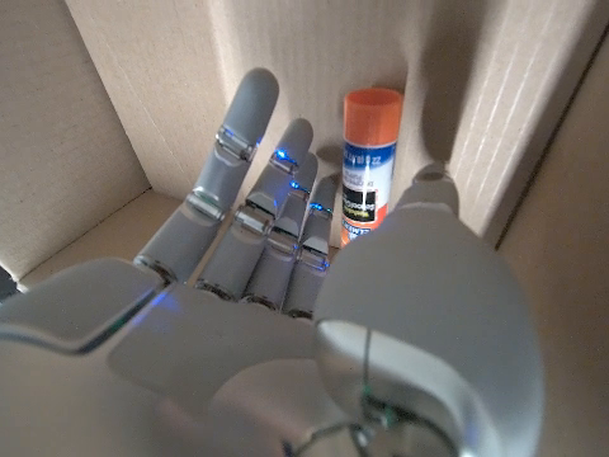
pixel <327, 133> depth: 6.2 inches
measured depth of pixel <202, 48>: 6.4 inches
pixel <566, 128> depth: 4.3 inches
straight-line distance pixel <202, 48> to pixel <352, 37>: 3.5 inches
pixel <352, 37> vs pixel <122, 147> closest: pixel <352, 37>
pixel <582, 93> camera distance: 4.0 inches
